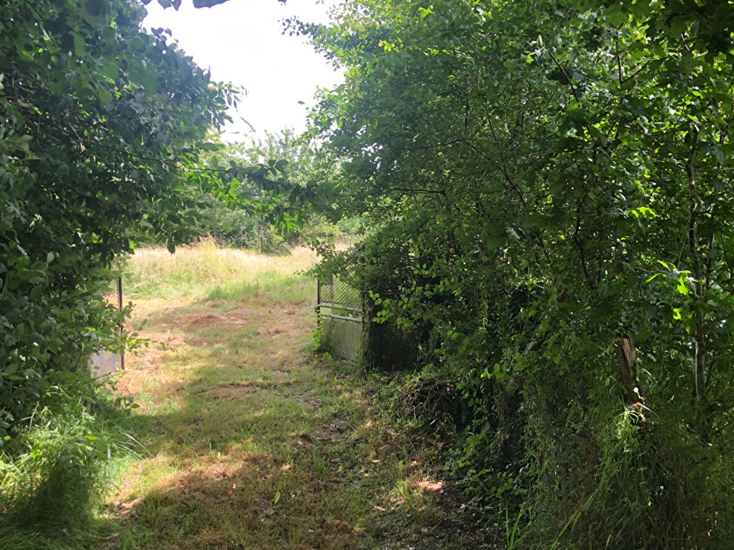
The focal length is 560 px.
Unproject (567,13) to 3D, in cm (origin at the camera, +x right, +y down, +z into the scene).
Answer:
(94, -123, 269)

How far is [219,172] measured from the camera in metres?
4.52

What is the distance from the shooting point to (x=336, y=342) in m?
9.39

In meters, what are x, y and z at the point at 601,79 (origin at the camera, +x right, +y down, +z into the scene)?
(1.16, -0.97, 2.83)

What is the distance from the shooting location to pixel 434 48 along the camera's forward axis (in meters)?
3.63

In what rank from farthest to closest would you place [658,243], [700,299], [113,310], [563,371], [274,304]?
1. [274,304]
2. [113,310]
3. [563,371]
4. [658,243]
5. [700,299]

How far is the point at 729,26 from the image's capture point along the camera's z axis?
1722mm

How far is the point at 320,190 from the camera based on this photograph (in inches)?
169

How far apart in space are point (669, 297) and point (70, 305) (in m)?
3.97

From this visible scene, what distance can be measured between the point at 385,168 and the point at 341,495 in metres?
2.65

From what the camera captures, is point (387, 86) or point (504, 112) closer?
point (504, 112)

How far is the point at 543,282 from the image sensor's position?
11.7 ft

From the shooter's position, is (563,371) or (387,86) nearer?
(563,371)

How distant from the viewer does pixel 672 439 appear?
253cm

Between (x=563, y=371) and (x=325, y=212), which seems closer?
(x=563, y=371)

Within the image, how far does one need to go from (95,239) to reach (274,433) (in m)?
2.61

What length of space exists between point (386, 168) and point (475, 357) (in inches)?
64.9

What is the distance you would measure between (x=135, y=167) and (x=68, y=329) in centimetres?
129

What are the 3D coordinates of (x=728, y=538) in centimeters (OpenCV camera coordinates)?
(150, 110, 235)

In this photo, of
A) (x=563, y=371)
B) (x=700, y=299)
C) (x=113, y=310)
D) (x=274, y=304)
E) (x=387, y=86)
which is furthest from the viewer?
(x=274, y=304)

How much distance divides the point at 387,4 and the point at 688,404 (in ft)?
13.3

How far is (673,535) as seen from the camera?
2519 mm

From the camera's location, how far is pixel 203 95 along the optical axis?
4.60 m
